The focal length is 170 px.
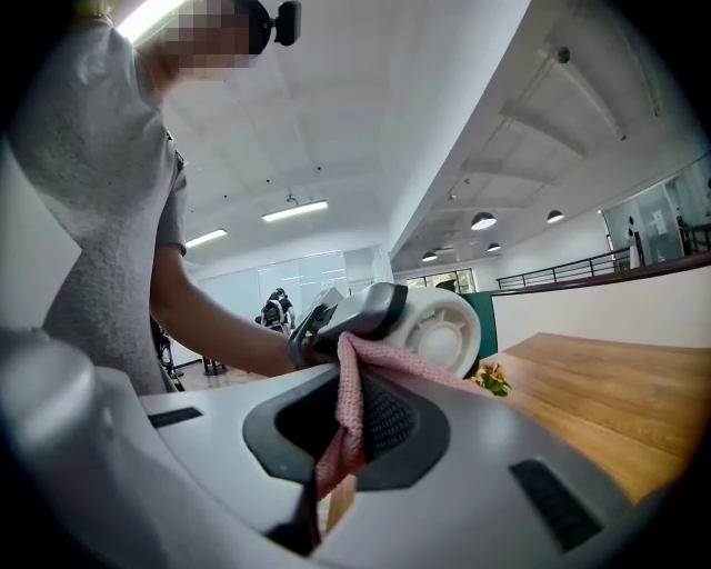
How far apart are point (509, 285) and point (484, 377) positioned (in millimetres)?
7151

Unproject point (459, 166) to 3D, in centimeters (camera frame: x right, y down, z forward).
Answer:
(96.0, -107.0, 122.7)

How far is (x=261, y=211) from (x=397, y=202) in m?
3.207

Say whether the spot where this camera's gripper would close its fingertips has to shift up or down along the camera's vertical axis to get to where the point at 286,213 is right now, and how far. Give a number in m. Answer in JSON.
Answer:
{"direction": "up", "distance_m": 1.267}

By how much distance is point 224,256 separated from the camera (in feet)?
12.921

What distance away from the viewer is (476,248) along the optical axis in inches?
205.98

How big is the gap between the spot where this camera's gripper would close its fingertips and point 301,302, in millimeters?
3895

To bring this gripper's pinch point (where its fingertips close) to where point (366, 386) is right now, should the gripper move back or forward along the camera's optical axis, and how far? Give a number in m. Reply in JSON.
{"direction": "back", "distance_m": 0.018}

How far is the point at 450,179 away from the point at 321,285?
10.294 ft

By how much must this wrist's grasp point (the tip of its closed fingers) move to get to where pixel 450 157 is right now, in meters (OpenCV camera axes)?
(0.814, -1.112, 1.016)

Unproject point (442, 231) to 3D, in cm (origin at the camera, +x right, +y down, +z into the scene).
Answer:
(308.0, -176.2, 542.7)

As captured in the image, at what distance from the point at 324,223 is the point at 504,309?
3.773 m

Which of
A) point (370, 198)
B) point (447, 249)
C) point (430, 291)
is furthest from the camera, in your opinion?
point (447, 249)

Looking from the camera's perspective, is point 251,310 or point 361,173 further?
point 251,310

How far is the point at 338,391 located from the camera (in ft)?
0.279

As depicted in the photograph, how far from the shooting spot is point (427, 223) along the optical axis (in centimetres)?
502.8

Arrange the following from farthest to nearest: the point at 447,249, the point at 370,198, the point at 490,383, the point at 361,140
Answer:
the point at 447,249, the point at 370,198, the point at 361,140, the point at 490,383

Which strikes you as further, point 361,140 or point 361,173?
point 361,173

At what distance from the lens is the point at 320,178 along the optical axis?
3.076 m

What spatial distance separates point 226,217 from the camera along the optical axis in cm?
354.2

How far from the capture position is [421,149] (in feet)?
4.868

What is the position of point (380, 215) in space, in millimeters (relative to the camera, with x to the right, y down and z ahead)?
(590, -1583, 3818)

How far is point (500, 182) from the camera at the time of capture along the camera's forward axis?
3.139m

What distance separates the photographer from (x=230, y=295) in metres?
3.854

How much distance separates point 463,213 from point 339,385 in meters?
5.962

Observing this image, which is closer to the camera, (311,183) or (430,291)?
(430,291)

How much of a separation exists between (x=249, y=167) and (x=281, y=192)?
2.918 feet
